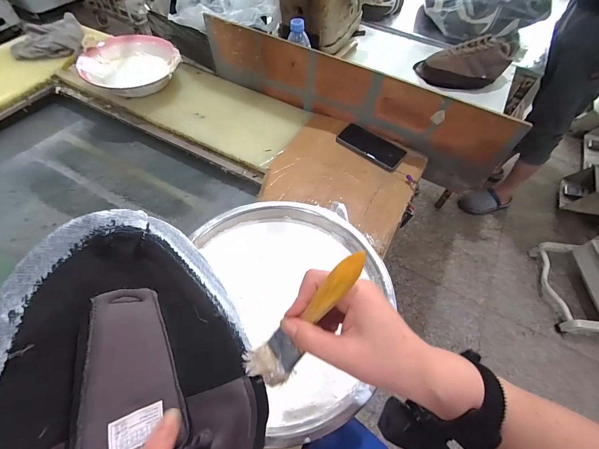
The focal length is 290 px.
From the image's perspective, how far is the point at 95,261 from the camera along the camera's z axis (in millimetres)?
231

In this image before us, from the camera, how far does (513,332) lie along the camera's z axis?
50.83 inches

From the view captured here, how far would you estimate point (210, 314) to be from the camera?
282 mm

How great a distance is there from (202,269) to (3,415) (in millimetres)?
159

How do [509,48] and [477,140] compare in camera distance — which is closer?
[477,140]

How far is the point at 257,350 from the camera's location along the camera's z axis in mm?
275

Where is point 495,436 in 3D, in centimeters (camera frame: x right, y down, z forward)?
(15.4, 16.7, 23.0)

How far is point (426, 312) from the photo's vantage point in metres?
1.297

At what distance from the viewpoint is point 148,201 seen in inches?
27.30

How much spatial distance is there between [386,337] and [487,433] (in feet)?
0.377

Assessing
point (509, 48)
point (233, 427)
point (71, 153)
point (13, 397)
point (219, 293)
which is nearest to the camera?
point (13, 397)

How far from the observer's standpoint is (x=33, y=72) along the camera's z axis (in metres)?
0.852

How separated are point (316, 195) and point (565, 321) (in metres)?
1.465

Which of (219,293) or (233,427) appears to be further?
(219,293)

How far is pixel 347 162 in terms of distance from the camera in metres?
0.690

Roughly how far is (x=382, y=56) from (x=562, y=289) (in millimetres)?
1396

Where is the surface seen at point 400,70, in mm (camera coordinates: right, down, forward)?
(338, -517, 979)

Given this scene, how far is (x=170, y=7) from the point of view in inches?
35.63

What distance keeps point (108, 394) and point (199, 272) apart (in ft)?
0.380

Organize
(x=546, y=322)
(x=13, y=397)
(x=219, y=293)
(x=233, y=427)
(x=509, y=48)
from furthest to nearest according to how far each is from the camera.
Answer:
(x=546, y=322), (x=509, y=48), (x=219, y=293), (x=233, y=427), (x=13, y=397)

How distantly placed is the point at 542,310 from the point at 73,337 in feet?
5.877

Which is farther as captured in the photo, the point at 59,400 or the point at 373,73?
the point at 373,73

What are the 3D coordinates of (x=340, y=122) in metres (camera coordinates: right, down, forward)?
(0.108, -0.266, 0.764)
